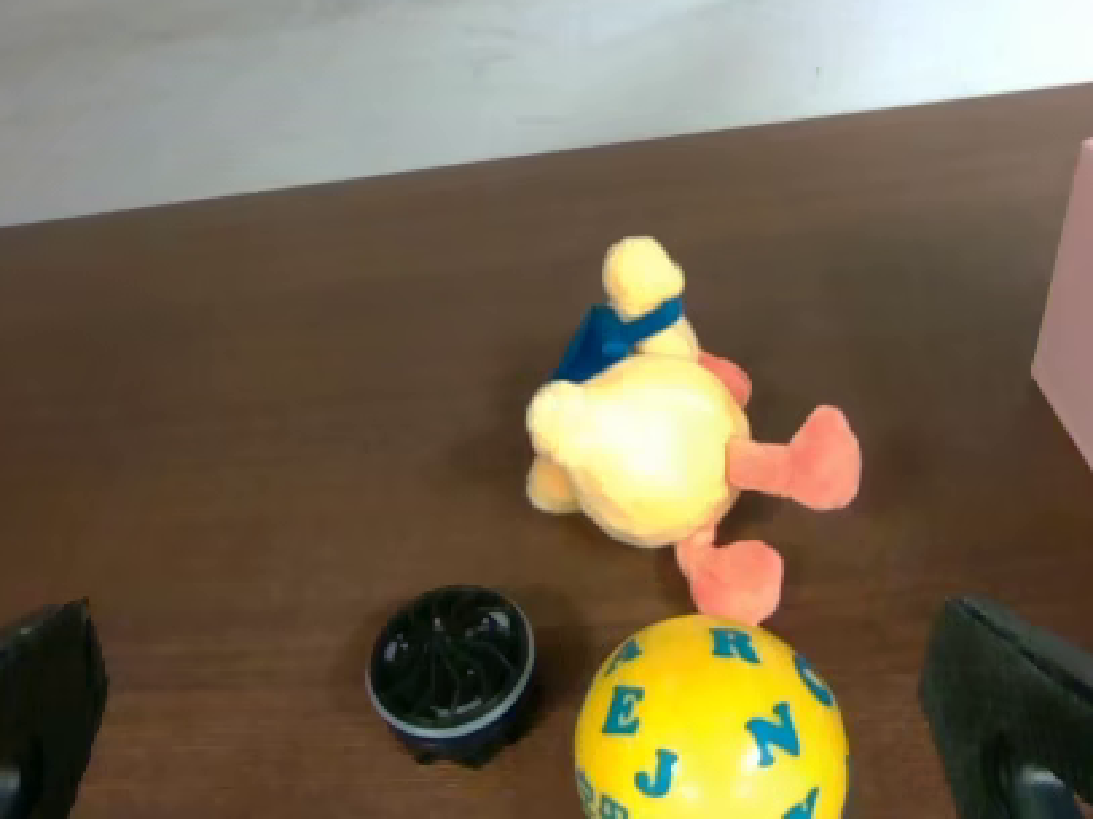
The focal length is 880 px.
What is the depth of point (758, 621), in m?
0.281
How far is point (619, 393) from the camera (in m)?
0.295
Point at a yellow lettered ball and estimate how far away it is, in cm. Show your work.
Position in the image: (710, 726)
Edges: (578, 716), (839, 716)
Size in pixels = 839 - 578 = 261 px
True size ~ 6.5 cm
Distance from the camera = focal length * true size / size in pixels = 880 * 6.5 / 261 = 21.9 cm
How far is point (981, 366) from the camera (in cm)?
36.6
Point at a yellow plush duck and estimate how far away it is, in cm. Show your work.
Position in the image: (651, 457)
Edges: (570, 357), (806, 506)
Size in pixels = sqrt((806 - 570)**2 + (506 - 357)**2) = 279 px
True size ~ 9.9 cm
Distance from the camera = focal length * true size / size in pixels = 880 * 9.9 / 279 = 31.2 cm
